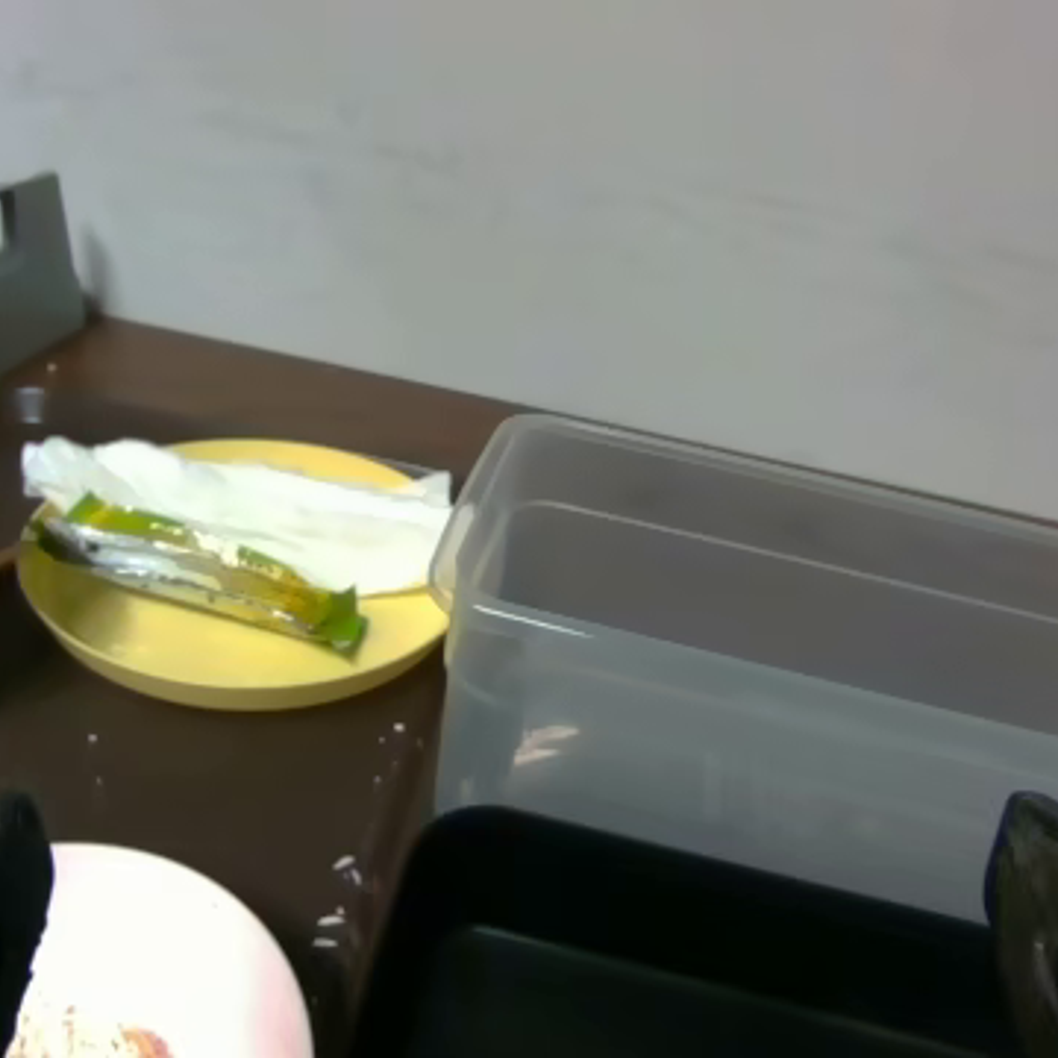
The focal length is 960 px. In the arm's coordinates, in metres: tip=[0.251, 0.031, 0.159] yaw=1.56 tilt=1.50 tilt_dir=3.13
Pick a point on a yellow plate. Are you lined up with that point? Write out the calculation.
Yellow plate: at (183, 656)
Spot straight below the gripper: below the image
Offset right in the image ~ -0.108 m
Offset up in the image ~ 0.225 m
Image right, in the arm's axes = (cos(yaw), sin(yaw)) = (cos(1.56), sin(1.56)) = (0.011, 1.000)
Image up, in the arm's axes = (-sin(yaw), cos(yaw)) = (-1.000, 0.011)
Move = offset right * image right + offset up * image up = -0.108 * (0.011, 1.000) + 0.225 * (-1.000, 0.011) = (-0.226, -0.106) m
Goal = tip + move = (0.251, 0.031) + (-0.226, -0.106) = (0.025, -0.075) m
Length of the move = sqrt((-0.226)**2 + (-0.106)**2) = 0.250 m
Lined up (within 0.02 m)? 0.250 >= 0.02, so no
